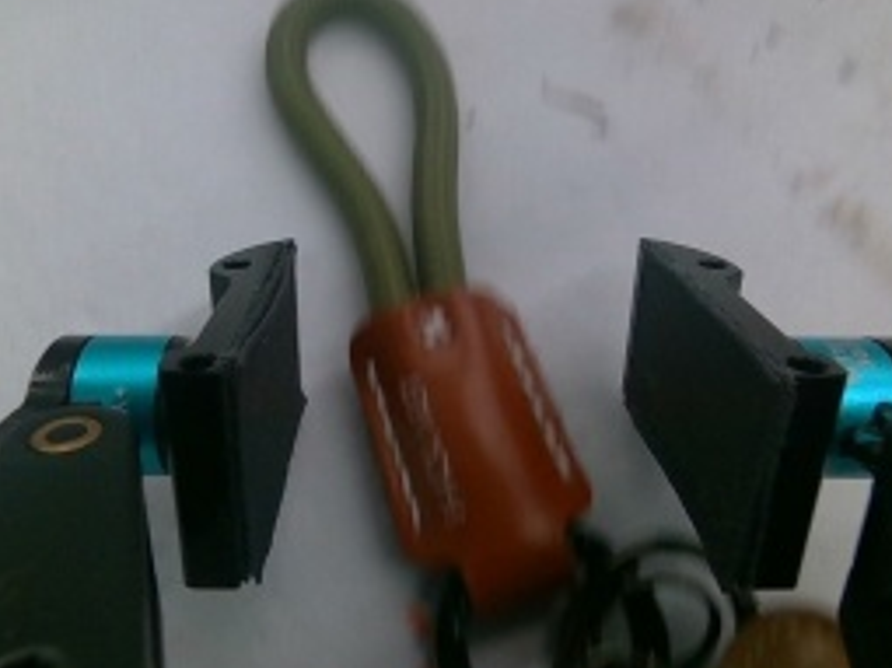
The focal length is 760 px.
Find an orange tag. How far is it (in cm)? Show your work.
Location: (484, 473)
Edges: (414, 304), (529, 601)
Apparent size = √((529 − 414)² + (601 − 304)²) = 318 px
Physical size ≈ 4.2 cm
Depth = focal length × physical size ÷ apparent size = 760 × 4.2 ÷ 318 = 10.0 cm
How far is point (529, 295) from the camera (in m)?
0.118
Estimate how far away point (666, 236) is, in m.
0.122
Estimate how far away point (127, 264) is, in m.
0.120
